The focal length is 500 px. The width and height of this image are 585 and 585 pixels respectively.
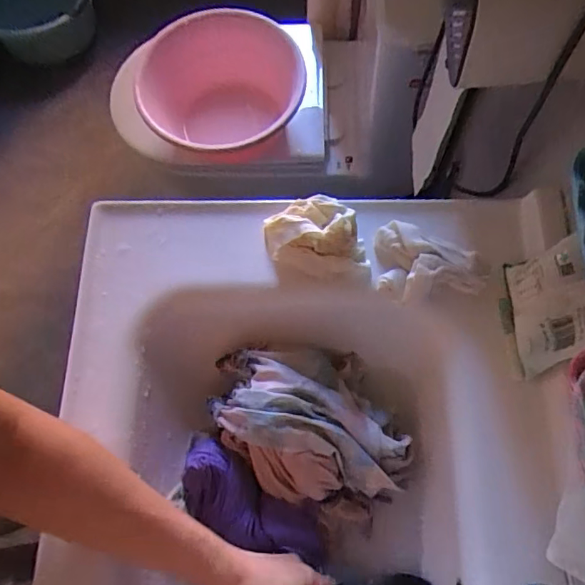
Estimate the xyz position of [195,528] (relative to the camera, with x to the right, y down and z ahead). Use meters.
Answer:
(-0.083, 0.205, 0.436)

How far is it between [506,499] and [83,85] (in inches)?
71.91

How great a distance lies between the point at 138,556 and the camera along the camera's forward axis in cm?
41.8

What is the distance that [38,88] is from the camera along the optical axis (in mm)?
1793

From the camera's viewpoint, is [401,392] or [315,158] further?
[315,158]

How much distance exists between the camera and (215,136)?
111.9cm

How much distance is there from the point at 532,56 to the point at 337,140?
669 mm

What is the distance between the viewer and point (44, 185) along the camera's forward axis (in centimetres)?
171.3

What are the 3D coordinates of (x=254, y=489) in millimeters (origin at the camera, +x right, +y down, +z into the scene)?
(-39, 208, 527)

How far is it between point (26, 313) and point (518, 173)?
4.433ft

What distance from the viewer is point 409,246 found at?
504 mm

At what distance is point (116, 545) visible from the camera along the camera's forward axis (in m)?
0.412

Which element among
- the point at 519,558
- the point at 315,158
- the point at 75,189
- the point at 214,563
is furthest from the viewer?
the point at 75,189

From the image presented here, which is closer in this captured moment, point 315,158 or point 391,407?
point 391,407

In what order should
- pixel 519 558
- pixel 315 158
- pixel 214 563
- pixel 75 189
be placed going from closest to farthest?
pixel 214 563 < pixel 519 558 < pixel 315 158 < pixel 75 189

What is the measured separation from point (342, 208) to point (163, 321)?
0.217 meters

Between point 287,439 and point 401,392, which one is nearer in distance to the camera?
point 287,439

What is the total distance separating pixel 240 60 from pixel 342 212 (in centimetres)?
71.8

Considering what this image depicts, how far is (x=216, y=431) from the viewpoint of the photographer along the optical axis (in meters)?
0.561

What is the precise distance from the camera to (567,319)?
1.438 feet

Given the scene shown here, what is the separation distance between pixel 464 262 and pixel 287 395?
0.219 metres

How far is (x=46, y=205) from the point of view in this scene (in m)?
1.684

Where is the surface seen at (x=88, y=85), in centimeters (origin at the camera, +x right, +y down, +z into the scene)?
(-68.1, -69.4, 179.3)
